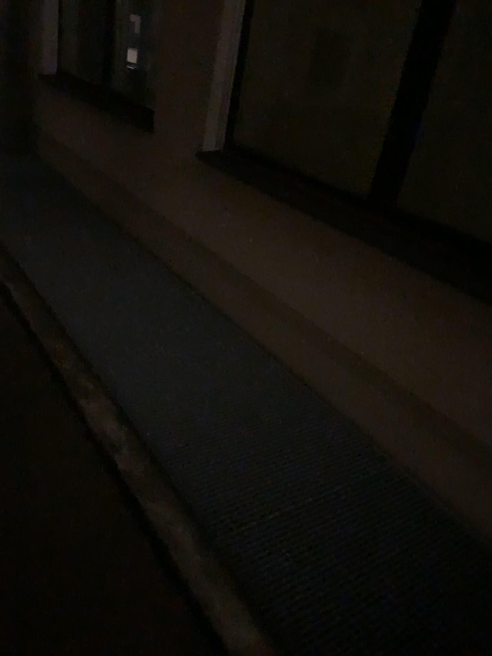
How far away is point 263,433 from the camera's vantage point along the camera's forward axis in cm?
228

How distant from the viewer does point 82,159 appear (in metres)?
4.84

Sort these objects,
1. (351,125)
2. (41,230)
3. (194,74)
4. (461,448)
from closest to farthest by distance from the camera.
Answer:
(461,448), (351,125), (194,74), (41,230)

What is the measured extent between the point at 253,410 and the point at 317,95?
1.92 m

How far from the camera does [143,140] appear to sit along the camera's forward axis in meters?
3.93

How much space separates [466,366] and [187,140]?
2.28 metres

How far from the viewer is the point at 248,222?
2973 millimetres

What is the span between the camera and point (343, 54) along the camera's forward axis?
2.99 metres

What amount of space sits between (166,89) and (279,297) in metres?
1.63

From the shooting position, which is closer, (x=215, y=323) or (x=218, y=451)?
(x=218, y=451)

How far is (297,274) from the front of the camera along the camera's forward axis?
2.70m

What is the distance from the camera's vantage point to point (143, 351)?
106 inches

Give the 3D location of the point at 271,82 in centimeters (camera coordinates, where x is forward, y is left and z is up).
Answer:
(332, -16, 146)

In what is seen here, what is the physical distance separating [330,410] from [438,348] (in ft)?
2.15

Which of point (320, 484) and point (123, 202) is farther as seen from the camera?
point (123, 202)

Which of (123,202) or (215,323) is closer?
(215,323)

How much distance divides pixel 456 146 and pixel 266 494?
177 cm

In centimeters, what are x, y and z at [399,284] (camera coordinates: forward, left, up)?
(219, -62, 15)

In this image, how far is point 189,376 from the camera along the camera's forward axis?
256 cm

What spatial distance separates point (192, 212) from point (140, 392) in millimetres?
1470

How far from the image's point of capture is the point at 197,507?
6.05ft

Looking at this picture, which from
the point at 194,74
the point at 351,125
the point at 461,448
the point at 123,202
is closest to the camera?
the point at 461,448

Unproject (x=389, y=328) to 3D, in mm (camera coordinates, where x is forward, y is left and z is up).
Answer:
(2260, -600, -30)
